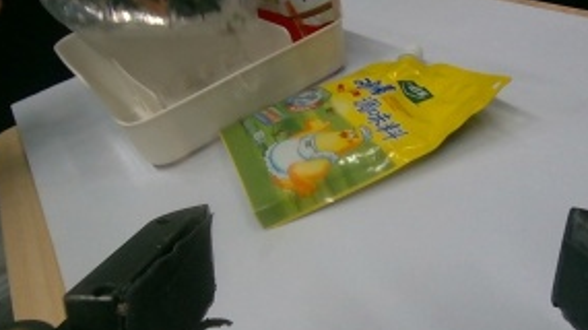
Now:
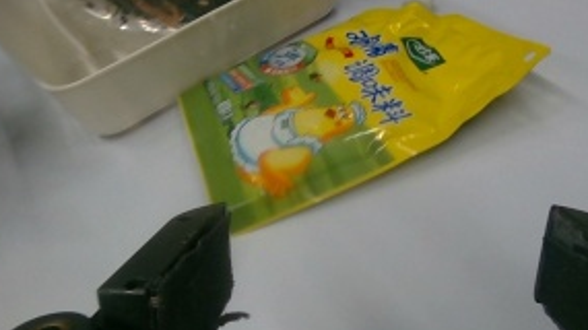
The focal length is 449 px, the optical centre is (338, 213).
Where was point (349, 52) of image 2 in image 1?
[357, 92]
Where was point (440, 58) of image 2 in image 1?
[429, 94]
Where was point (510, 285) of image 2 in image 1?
[489, 247]
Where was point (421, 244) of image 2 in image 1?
[419, 224]
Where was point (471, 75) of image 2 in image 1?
[453, 103]
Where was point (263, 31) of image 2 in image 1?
[287, 82]
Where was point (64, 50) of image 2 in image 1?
[127, 103]
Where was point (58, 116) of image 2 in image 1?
[120, 154]
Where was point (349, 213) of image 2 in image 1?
[361, 207]
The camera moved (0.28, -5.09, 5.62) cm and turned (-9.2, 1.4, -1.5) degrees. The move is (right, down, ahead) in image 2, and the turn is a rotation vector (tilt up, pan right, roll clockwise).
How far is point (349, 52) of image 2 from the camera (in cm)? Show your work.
Match in image 1: (357, 92)
Lens distortion: small
With the camera's turn undone = (357, 92) rotated by (9.2, -1.4, 1.5) degrees = (351, 11)
Disparity in y = 11 - 52 = -41 px
Pixels from centre = 11 - 213 = -202 px
Depth = (focal length * move down - pixels from centre * move ahead) / disparity = (449 * (-5.09) - (-202) * 5.62) / (-41) = (-2285.41 - (-1135.24)) / (-41) = -1150.17 / (-41) = 28.1 cm
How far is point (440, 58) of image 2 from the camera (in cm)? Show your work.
Match in image 1: (429, 94)
Lens distortion: small
With the camera's turn undone = (429, 94) rotated by (9.2, -1.4, 1.5) degrees = (427, 16)
Disparity in y = 16 - 58 = -42 px
Pixels from centre = 16 - 213 = -197 px
Depth = (focal length * move down - pixels from centre * move ahead) / disparity = (449 * (-5.09) - (-197) * 5.62) / (-42) = (-2285.41 - (-1107.14)) / (-42) = -1178.27 / (-42) = 28.1 cm
